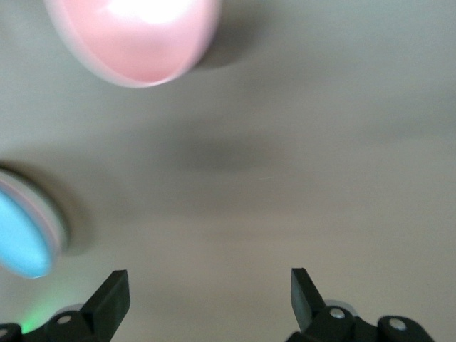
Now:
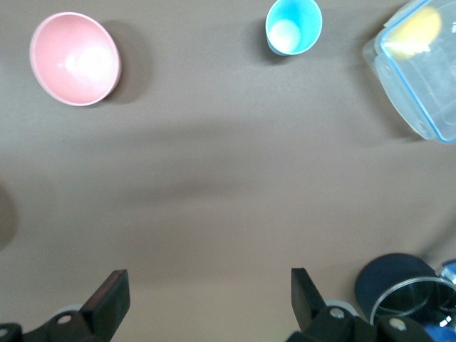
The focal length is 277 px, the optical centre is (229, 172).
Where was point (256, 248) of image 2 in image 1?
[420, 282]
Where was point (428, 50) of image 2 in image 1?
out of view
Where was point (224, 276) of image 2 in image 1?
[360, 307]
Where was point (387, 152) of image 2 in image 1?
out of view
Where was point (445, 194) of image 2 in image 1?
out of view
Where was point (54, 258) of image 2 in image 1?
[140, 265]
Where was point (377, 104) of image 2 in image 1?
out of view
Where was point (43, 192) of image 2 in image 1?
[115, 197]
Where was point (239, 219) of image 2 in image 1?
[399, 245]
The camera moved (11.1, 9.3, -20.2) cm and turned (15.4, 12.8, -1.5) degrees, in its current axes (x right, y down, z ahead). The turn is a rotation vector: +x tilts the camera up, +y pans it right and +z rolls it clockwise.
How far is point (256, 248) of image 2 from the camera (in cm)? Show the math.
Same point in image 1: (420, 282)
Lens distortion: small
Corrected for the turn = (420, 282) rotated by (-15.4, -12.8, 1.5) degrees = (356, 364)
Shift in y = 364 - 248 = 116 px
Pixels from centre = 364 - 172 = 192 px
Depth = (focal length · move down - pixels from centre · move ahead) / shift = (277 · 9.3 - 192 · (-20.2)) / 116 = (2576.1 - (-3878.4)) / 116 = 6454.5 / 116 = 55.6 cm
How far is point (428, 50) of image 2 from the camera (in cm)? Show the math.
Same point in image 1: out of view, so can't triangulate
Depth by eye ≈ 40.0 cm
